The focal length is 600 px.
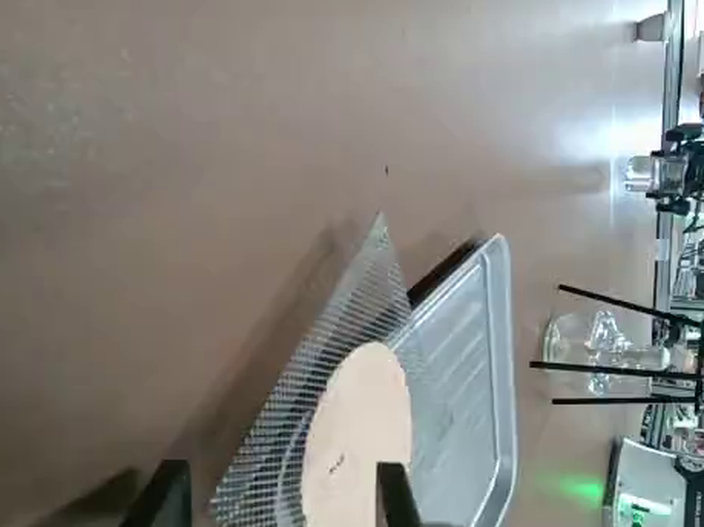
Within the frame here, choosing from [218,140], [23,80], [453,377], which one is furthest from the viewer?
[453,377]

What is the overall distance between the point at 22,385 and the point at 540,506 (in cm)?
56.4

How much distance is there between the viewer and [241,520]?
7.18 inches

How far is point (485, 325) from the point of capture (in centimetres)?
38.9

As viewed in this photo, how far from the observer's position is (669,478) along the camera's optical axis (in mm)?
997

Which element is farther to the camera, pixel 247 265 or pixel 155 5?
pixel 247 265

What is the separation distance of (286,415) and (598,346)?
0.419 meters

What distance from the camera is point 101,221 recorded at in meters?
0.139

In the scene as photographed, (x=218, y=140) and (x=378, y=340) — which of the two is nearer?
(x=218, y=140)

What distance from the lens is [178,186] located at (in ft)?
0.525

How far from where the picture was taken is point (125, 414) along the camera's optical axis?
5.74 inches

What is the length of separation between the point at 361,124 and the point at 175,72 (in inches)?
3.94

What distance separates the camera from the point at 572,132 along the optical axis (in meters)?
0.606

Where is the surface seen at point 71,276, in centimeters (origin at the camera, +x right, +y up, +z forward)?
(-6.4, -0.3, 13.2)

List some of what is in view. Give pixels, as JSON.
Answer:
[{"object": "net", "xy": [284, 446]}]

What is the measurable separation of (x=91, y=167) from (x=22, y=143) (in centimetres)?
1.7

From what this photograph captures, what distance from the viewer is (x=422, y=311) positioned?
293 millimetres

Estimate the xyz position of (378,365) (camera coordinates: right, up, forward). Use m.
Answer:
(0.010, -0.041, 0.240)
